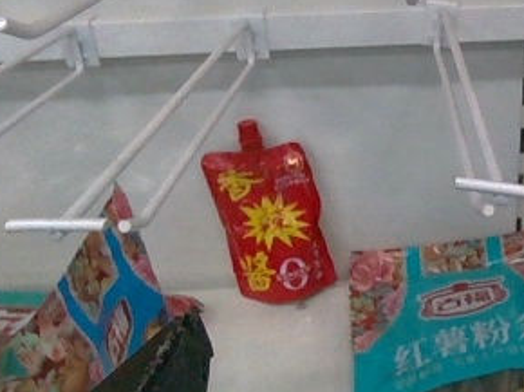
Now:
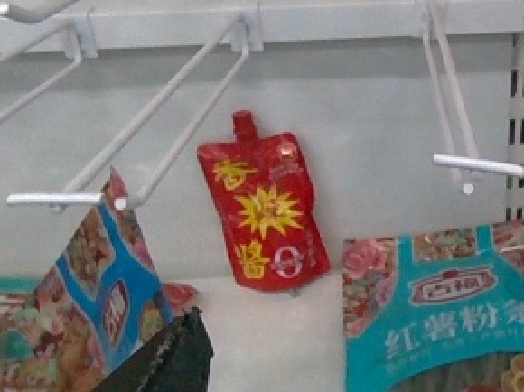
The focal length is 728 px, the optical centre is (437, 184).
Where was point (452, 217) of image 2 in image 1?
[461, 227]
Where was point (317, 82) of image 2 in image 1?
[324, 90]
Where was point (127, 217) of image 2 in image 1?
[131, 236]
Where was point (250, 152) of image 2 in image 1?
[255, 162]
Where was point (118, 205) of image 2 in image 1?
[122, 227]
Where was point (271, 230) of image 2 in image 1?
[277, 241]
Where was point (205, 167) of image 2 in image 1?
[209, 177]
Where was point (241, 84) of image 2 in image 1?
[246, 92]
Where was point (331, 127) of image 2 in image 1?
[338, 136]
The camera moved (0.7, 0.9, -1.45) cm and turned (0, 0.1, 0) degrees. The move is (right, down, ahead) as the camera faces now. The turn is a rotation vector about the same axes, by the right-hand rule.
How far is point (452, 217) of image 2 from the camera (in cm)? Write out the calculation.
Same point in image 1: (461, 227)
Lens distortion: small
Corrected for the turn = (461, 227) rotated by (0, -0.1, 0) degrees = (460, 227)
Shift in y = 227 - 217 = 10 px
Pixels from centre = 227 - 184 = 43 px
Depth = (focal length * move down - pixels from centre * move ahead) / shift = (728 * 0.9 - 43 * (-1.45)) / 10 = (655.2 - (-62.35)) / 10 = 717.55 / 10 = 71.8 cm
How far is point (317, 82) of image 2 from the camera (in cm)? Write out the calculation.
Same point in image 1: (324, 90)
Lens distortion: small
Corrected for the turn = (324, 90) rotated by (0, -0.1, 0) degrees = (323, 90)
Shift in y = 90 - 82 = 8 px, too small to triangulate
Estimated depth: about 63.0 cm
